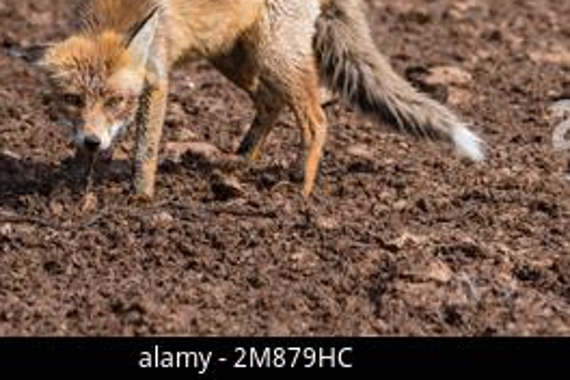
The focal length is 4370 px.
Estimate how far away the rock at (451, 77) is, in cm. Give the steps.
Opposite edges: (425, 76), (471, 76)
Real size: about 14.4 cm
Size in the image = 471 - 425 = 46 px
Depth = focal length * real size / size in the image = 4370 * 14.4 / 46 = 1368.0 cm
